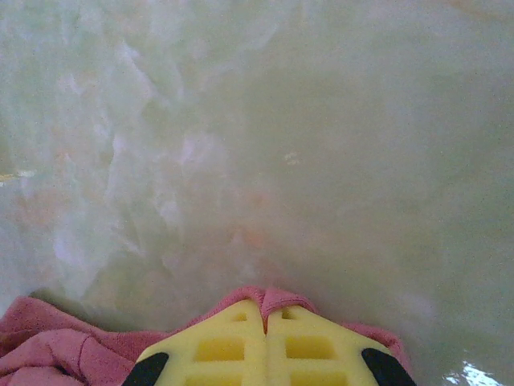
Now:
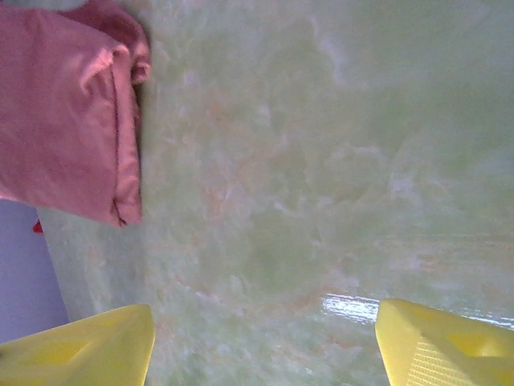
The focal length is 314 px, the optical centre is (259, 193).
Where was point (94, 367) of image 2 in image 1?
on the gripper
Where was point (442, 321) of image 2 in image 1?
on the gripper
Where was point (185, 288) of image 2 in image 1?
out of view
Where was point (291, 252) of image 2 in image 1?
out of view
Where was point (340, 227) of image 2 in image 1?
out of view
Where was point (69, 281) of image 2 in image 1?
out of view
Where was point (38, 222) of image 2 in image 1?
out of view
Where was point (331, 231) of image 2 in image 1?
out of view
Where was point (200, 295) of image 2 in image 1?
out of view
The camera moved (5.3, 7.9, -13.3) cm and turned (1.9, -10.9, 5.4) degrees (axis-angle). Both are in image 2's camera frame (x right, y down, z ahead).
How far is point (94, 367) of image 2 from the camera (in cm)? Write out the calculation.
Same point in image 1: it moves with the camera, so can't triangulate
Depth by eye ≈ 6.3 cm
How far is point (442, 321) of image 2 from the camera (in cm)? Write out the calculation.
Same point in image 1: it moves with the camera, so can't triangulate
Depth by eye ≈ 7.4 cm
